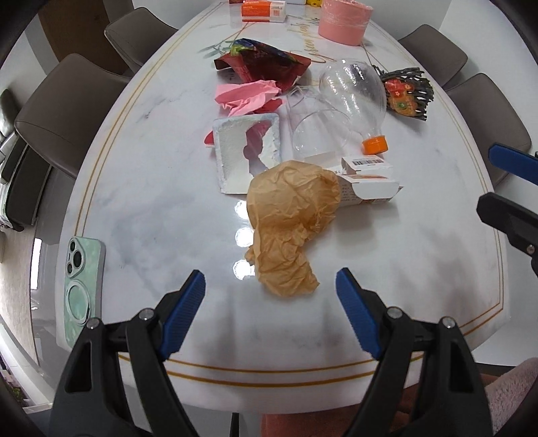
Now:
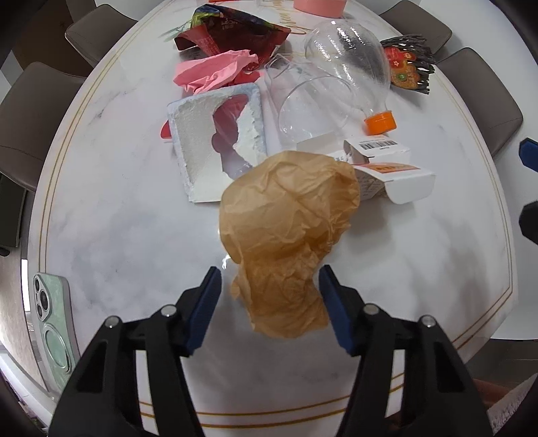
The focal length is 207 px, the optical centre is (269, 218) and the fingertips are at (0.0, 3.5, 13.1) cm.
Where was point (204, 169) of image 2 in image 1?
[235, 170]
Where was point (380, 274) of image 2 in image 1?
[363, 264]
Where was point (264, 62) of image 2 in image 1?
[286, 89]
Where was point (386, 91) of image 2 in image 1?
[383, 118]
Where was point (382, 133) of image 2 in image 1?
[375, 153]
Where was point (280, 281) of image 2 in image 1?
[280, 243]
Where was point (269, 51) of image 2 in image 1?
[291, 80]
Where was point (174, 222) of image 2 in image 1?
[207, 206]
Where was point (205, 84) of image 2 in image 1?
[240, 106]
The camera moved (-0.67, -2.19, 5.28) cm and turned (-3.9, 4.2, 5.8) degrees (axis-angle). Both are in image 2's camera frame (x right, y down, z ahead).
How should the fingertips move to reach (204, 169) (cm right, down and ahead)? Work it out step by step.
Match in image 1: (235, 170)
Lens distortion: small
Corrected for the turn = (235, 170) rotated by (3.9, -4.2, -5.8) degrees = (213, 159)
Disparity in y = 159 - 169 = -10 px
Pixels from centre = 159 - 218 = -59 px
Depth = (focal length * move down - pixels from centre * move ahead) / disparity = (207 * (-2.19) - (-59) * 5.28) / (-10) = (-453.33 - (-311.52)) / (-10) = -141.81 / (-10) = 14.2 cm
Right of the camera ~ -4.7 cm
Down from the camera ~ -3.5 cm
Offset = (right, down, depth) - fingertips = (-4.7, -3.5, 14.2) - (0.0, 3.5, 13.1) = (-4.7, -7.0, 1.1) cm
Between the fingers? no
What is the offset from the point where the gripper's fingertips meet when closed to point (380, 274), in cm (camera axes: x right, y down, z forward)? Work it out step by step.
Match in image 1: (363, 264)
Lens distortion: too large to triangulate
Estimated depth ~ 14.6 cm
Right of the camera ~ 9.0 cm
Down from the camera ~ 4.5 cm
Offset = (right, down, depth) - fingertips = (9.0, 4.5, 14.6) - (0.0, 3.5, 13.1) = (9.0, 1.0, 1.5) cm
Between the fingers? no
